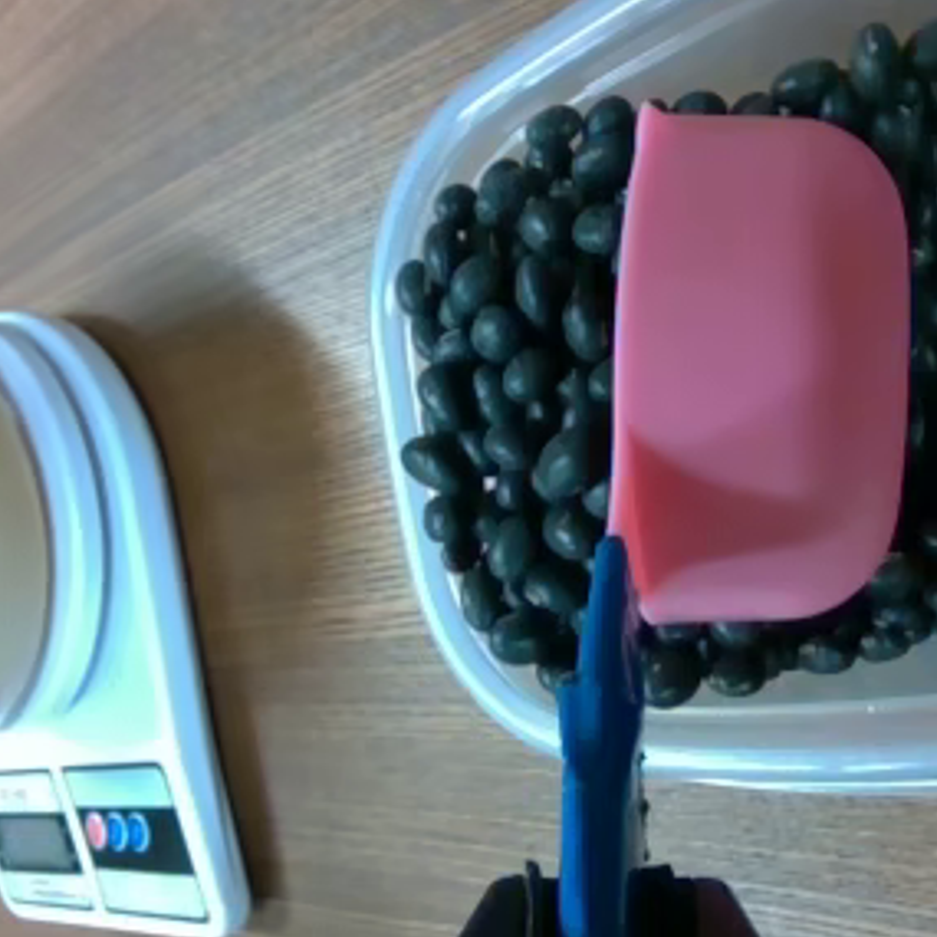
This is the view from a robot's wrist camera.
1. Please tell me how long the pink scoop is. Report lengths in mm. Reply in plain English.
Physically, the pink scoop is about 64 millimetres in length.
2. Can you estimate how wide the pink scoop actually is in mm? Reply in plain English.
To fit around the pink scoop, the fingers should spread 37 millimetres.
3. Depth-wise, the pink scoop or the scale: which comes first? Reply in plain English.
Comparing the pink scoop with the scale, the nearer to the camera is the pink scoop.
